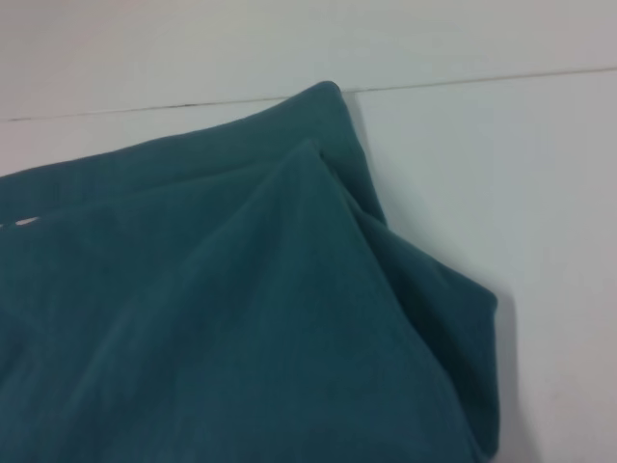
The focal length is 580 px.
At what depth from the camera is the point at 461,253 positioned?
0.26m

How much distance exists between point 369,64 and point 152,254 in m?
0.17

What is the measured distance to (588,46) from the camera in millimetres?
318

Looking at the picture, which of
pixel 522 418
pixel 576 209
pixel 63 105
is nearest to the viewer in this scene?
pixel 522 418

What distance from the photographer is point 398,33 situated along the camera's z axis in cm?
35.5

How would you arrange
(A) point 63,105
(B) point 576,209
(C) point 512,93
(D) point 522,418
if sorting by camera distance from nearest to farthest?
(D) point 522,418, (B) point 576,209, (C) point 512,93, (A) point 63,105

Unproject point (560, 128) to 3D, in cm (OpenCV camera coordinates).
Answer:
(12.2, -5.2, 29.3)

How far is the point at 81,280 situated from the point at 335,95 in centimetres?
16.8

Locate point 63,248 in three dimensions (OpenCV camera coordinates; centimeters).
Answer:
(-13.1, 0.7, 30.6)

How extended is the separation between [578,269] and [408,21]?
7.47 inches

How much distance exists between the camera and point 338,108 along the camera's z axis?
1.065 feet

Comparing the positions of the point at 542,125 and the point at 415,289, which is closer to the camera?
the point at 415,289

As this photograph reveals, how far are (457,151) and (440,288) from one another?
0.267 ft

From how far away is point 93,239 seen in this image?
0.30m

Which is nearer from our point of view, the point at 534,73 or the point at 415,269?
the point at 415,269

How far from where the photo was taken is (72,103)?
1.229ft

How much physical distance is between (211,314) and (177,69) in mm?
184

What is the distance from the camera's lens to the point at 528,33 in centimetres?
33.4

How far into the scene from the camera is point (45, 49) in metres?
0.42

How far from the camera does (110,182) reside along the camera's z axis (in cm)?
32.7

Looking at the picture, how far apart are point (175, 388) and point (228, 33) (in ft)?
0.79

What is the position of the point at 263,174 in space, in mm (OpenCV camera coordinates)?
(-26, -31, 305)

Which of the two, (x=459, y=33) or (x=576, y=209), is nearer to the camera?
(x=576, y=209)
